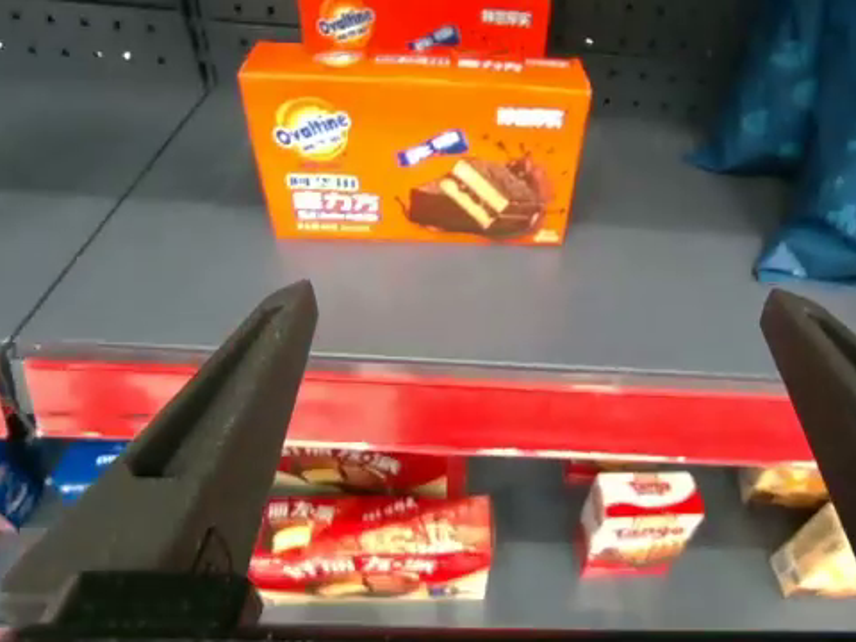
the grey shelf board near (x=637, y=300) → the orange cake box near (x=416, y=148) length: 15 cm
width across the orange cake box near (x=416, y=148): 10 cm
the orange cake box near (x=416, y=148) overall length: 18 cm
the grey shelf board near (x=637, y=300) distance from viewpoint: 34 cm
